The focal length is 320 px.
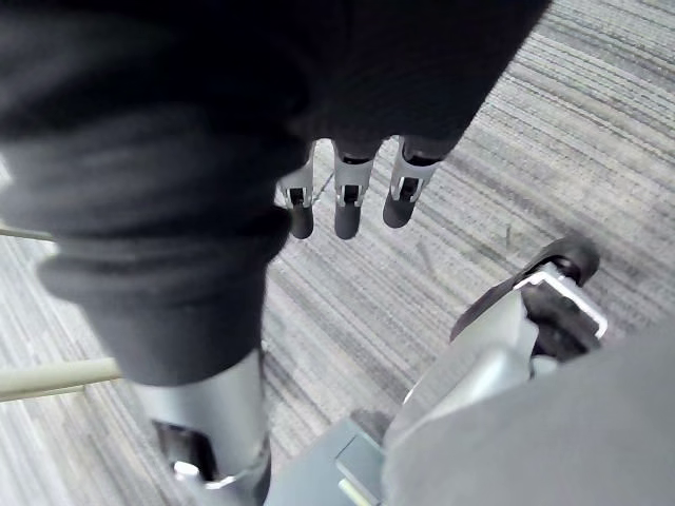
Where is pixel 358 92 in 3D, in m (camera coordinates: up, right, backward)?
(0.034, 0.006, -0.062)

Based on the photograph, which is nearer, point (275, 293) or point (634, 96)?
point (634, 96)

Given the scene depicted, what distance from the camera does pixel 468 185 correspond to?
0.48 metres

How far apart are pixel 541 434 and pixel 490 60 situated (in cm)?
12.1

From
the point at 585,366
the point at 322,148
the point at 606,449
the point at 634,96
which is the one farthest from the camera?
the point at 322,148

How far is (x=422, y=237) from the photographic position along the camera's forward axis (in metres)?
0.50

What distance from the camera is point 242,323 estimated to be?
2.38 inches

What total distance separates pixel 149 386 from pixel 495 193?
503 millimetres

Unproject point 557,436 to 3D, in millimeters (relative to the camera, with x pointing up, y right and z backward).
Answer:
(-58, 79, -110)

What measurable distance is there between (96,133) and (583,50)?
1.993ft

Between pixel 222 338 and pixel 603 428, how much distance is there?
125 millimetres

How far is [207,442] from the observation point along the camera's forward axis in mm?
65

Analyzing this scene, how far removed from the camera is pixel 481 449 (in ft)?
0.41

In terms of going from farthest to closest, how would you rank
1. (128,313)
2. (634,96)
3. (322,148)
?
(322,148) → (634,96) → (128,313)

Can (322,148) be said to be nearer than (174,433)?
No

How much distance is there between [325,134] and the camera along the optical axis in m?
0.08

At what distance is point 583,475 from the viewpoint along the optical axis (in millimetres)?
98

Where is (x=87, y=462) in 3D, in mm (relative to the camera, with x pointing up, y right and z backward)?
(-486, -605, -791)

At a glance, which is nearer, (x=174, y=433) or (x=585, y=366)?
(x=174, y=433)

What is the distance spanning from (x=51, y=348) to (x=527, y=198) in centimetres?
118.1

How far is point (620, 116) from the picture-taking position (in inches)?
15.97

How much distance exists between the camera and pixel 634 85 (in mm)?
401

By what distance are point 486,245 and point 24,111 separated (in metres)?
0.50
